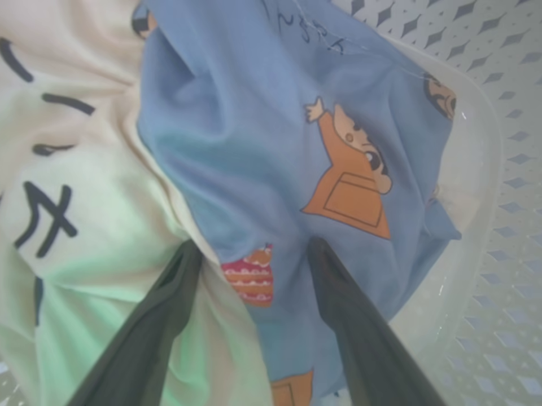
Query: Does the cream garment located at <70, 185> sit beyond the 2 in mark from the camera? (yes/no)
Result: yes
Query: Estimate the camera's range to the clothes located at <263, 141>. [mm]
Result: 70 mm
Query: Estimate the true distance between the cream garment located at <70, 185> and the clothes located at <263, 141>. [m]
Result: 0.058 m
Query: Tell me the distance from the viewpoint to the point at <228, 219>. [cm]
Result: 7.6 cm
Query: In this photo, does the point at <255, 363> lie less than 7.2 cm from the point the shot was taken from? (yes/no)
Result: no
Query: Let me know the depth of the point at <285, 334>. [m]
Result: 0.091 m
